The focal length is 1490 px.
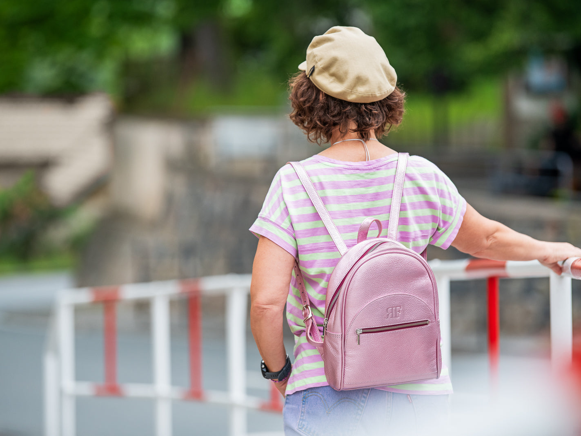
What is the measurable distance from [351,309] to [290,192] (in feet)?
1.08

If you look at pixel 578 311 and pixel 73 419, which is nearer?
pixel 73 419

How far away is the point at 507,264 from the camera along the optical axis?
15.5ft

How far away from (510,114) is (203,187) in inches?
318

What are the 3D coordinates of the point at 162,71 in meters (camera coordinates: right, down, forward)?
(-4.23, -4.84, 49.32)

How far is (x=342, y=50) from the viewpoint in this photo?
3.50 metres

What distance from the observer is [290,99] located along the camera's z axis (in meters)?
3.68

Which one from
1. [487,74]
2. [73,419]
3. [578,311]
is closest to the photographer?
[73,419]

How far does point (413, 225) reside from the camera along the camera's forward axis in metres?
3.56

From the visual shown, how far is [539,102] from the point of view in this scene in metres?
39.1

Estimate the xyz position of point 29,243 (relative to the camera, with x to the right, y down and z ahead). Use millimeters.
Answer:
(-11511, 1133, 65668)

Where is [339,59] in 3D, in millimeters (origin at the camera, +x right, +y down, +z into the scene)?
(114, -370, 3476)

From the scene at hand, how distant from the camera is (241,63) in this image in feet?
180

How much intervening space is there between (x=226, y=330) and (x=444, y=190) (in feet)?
83.4

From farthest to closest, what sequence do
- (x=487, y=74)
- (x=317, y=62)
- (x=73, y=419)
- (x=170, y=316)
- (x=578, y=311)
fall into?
(x=170, y=316)
(x=487, y=74)
(x=578, y=311)
(x=73, y=419)
(x=317, y=62)

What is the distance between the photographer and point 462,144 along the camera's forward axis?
1946 inches

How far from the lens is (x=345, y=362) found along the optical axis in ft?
10.8

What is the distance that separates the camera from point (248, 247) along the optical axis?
33.0 meters

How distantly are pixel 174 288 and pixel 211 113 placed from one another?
3268 centimetres

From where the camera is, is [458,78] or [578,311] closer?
[578,311]

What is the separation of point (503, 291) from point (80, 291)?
1198 centimetres

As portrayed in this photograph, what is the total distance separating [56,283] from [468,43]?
33.5 meters
